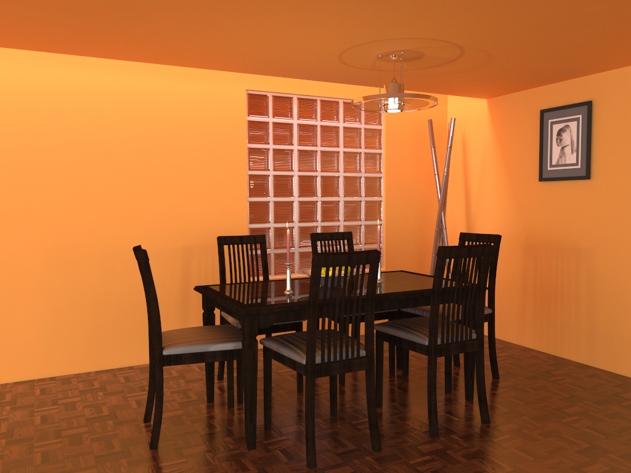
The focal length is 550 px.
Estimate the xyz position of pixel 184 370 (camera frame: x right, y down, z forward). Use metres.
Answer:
(-0.77, 0.79, 3.21)

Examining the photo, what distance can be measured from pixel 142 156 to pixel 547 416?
8.48 feet

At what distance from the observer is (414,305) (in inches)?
98.7

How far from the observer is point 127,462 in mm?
2080

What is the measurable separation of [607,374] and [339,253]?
79.9 inches

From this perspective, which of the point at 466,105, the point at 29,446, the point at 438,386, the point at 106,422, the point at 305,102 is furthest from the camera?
the point at 466,105

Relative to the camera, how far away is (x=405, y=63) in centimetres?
289

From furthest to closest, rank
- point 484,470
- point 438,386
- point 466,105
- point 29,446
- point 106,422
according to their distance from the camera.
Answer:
point 466,105
point 438,386
point 106,422
point 29,446
point 484,470

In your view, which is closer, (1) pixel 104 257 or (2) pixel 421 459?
(2) pixel 421 459

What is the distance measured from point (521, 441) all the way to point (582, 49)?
1848mm

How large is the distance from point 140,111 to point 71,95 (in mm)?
382

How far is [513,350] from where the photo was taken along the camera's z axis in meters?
3.61

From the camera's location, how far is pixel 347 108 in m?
3.91

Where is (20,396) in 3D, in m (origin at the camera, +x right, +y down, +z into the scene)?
(-1.51, 0.82, 2.79)

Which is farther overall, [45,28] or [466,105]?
[466,105]

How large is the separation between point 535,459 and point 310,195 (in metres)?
2.24

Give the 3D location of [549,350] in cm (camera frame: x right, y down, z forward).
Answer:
(151, 73, 351)

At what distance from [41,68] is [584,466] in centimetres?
322

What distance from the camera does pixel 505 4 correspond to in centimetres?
203

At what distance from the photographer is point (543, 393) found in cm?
280

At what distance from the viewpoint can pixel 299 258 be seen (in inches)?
149

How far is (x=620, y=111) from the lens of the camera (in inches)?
120
